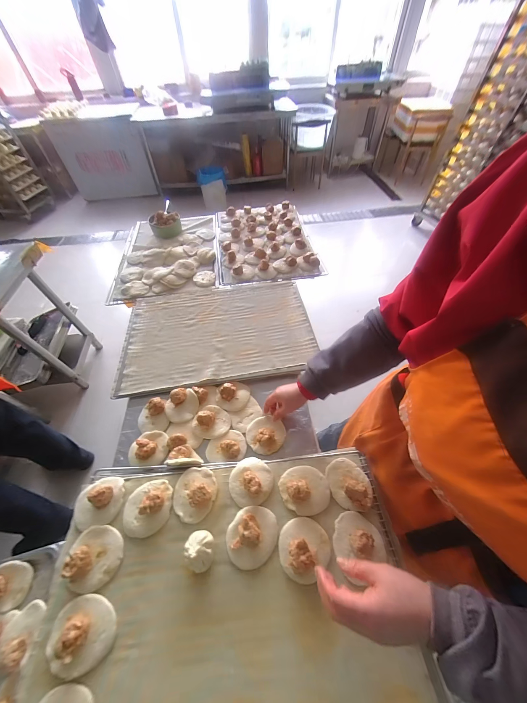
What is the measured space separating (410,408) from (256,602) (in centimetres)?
41.4

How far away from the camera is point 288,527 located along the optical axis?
0.45 metres

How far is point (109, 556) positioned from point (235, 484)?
24.5 centimetres

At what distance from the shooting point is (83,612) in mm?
388

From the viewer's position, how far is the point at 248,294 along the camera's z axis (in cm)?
90.3

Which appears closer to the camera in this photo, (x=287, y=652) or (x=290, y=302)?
(x=287, y=652)

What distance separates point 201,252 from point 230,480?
0.94 meters

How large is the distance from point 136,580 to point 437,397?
0.56m

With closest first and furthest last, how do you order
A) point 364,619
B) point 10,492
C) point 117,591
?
point 364,619 < point 117,591 < point 10,492

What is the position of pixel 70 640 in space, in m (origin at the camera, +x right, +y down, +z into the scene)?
(-0.285, 0.426, 0.357)

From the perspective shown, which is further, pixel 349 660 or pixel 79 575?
pixel 79 575

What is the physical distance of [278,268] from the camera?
98.5 centimetres

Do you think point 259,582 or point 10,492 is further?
point 10,492

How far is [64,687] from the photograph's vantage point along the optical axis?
34.9cm

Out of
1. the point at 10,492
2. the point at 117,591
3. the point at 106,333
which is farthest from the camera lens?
the point at 106,333

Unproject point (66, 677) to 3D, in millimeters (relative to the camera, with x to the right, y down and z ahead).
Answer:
(-286, 473, 351)

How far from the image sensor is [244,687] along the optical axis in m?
0.35

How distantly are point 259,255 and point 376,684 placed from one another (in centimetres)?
112.7

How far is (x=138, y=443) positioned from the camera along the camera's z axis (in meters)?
0.57

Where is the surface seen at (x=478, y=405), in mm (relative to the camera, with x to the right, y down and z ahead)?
(185, 47, 208)

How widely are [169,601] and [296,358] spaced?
1.878ft

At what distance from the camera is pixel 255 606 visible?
40.6 centimetres

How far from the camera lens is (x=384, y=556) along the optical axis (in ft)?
1.40
